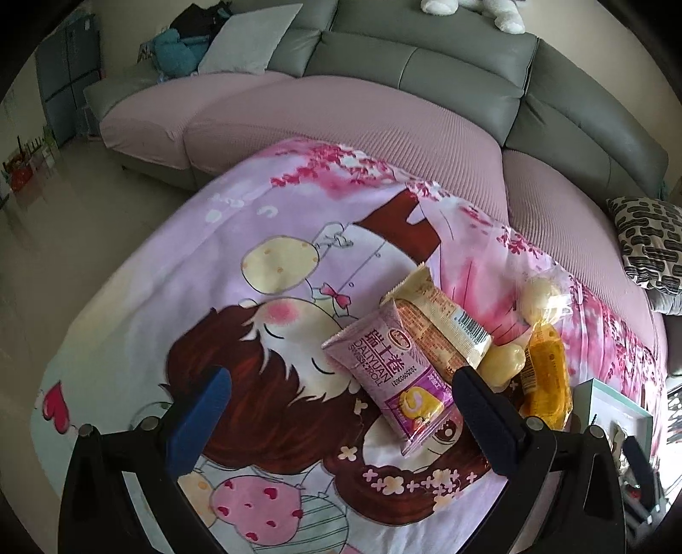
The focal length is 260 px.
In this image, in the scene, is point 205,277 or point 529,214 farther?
point 529,214

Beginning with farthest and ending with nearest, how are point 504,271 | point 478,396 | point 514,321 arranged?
point 504,271
point 514,321
point 478,396

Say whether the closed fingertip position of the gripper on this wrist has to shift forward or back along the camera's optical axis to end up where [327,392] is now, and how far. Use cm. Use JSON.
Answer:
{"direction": "forward", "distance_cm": 5.1}

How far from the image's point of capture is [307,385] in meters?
0.181

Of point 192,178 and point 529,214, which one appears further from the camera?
point 192,178

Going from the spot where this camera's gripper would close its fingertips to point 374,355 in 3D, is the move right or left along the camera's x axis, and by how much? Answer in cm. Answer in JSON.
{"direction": "right", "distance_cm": 2.3}

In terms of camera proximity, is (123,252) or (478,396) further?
(123,252)

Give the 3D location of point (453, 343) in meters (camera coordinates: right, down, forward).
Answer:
(0.087, 0.038, 0.185)

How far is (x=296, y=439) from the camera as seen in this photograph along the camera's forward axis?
0.525 ft

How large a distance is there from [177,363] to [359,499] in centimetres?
16.8

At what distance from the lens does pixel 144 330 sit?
17.4cm

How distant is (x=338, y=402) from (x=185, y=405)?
12.5 cm

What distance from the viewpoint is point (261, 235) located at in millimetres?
237

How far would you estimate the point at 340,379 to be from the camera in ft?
0.615

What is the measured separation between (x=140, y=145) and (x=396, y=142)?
31.94 inches

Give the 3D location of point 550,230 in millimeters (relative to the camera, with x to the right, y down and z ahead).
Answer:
(396, -118, 365)

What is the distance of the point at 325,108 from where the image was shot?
0.468 metres

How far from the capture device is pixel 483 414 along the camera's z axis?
77 mm

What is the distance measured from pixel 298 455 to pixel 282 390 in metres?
0.049

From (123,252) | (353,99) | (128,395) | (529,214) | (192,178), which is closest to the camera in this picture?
(128,395)

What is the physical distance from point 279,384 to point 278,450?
4.9cm

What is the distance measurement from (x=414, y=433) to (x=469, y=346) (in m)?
0.079

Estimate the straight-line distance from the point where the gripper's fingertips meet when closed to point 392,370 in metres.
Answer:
0.051

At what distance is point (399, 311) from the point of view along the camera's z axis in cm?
19.9

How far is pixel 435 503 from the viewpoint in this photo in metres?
0.143

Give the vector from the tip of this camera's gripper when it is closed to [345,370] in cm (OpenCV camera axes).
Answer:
(0.4, 2.3, 6.1)

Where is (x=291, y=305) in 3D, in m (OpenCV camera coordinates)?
(-0.039, 0.010, 0.206)
